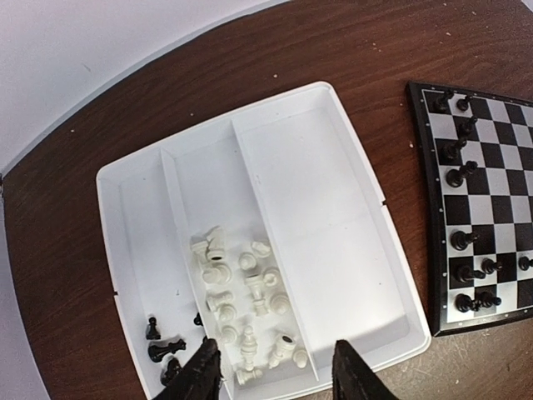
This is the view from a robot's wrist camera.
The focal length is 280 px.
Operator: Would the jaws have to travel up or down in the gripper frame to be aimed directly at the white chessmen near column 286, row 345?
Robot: It's down in the gripper's frame.
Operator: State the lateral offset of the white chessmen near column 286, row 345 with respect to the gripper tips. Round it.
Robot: Right: 1 centimetre.
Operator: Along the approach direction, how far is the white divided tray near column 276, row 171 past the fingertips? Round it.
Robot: ~21 centimetres.
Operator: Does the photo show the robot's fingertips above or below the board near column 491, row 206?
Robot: In the photo, the robot's fingertips are below the board near column 491, row 206.
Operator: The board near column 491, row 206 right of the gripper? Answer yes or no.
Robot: Yes.
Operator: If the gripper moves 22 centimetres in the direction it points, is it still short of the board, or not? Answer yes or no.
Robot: No.
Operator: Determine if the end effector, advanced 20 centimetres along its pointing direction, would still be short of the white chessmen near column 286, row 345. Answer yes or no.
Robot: No.
